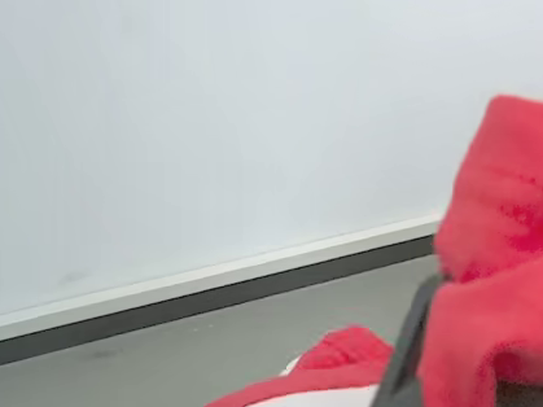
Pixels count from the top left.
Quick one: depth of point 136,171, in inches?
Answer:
27.4 in
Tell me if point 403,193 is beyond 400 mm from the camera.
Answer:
yes
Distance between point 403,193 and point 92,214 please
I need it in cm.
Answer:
35.1 cm
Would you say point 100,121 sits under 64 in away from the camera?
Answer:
yes
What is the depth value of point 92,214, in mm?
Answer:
718 mm
